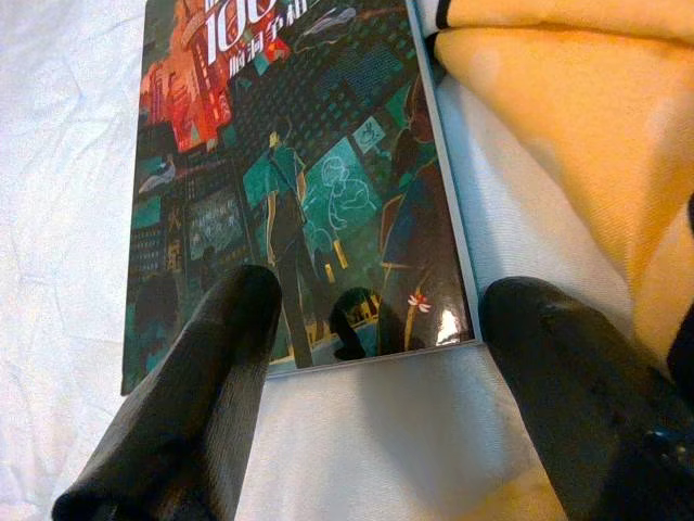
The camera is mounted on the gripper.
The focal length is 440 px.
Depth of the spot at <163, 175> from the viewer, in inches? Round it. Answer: 7 inches
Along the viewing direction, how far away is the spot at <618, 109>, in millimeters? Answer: 74 millimeters
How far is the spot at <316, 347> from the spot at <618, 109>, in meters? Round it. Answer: 0.08 meters
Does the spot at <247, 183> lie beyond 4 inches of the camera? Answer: yes
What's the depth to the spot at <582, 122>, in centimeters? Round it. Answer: 8 centimeters
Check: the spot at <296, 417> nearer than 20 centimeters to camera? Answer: yes
